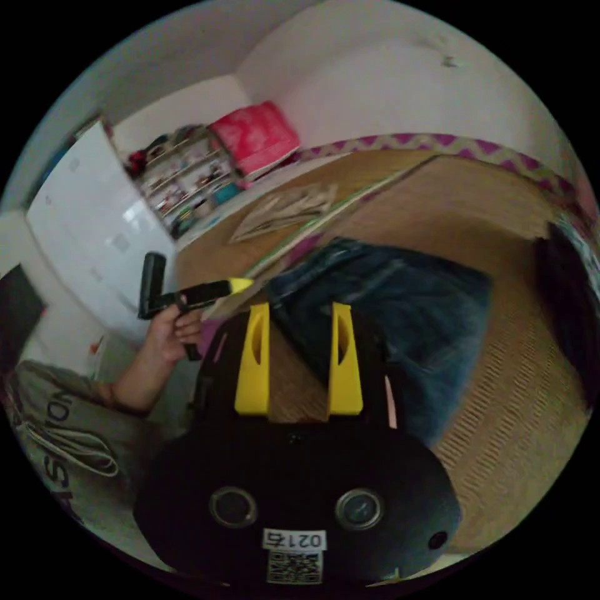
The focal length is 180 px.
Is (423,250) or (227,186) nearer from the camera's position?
(423,250)

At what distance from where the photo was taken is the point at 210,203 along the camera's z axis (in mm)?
2565

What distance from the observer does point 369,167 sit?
104.3 centimetres

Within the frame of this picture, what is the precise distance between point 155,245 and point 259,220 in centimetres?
218.7

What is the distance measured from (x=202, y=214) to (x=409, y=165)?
3.010 m

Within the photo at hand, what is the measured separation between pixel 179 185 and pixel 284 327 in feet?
11.241

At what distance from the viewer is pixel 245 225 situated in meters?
0.838

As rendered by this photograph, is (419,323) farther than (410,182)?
No

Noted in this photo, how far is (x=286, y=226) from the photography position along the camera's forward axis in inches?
28.10

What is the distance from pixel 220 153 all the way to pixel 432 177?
3.173m

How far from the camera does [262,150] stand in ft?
7.165

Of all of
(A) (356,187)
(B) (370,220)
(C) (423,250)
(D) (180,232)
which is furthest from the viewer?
(D) (180,232)

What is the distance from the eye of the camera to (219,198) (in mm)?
2599

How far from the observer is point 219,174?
94.48 inches

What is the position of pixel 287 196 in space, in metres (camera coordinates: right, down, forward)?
(-0.075, -0.583, 0.862)

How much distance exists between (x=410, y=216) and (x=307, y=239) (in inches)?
15.28

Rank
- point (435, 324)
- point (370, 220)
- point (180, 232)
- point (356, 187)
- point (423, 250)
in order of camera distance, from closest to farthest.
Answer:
1. point (435, 324)
2. point (423, 250)
3. point (370, 220)
4. point (356, 187)
5. point (180, 232)

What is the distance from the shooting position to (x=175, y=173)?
2.037 metres

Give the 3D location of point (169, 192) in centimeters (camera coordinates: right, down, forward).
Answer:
(-224.7, -189.7, 215.2)

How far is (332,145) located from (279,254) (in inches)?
105.78

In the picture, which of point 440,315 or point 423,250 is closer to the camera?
point 440,315

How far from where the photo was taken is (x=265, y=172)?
2448 millimetres

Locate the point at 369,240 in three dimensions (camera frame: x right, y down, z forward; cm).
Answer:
(20.8, -19.1, 49.8)
